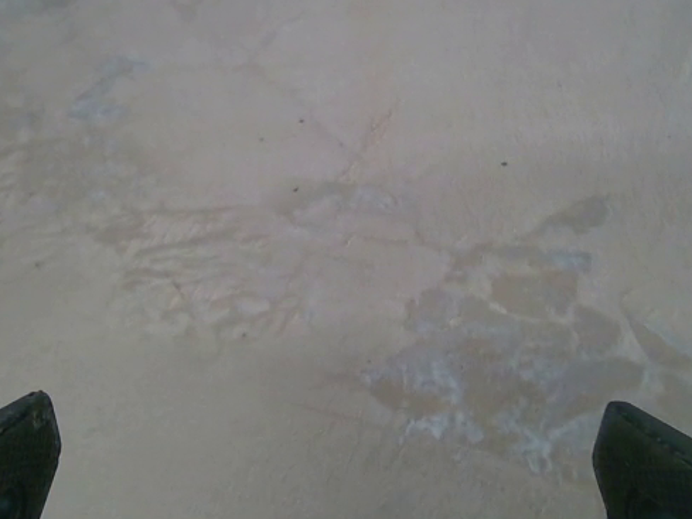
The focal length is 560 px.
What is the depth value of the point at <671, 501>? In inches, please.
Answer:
about 3.0 inches
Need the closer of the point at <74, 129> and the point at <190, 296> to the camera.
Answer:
the point at <190, 296>
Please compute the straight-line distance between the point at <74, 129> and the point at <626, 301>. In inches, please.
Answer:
about 9.9 inches
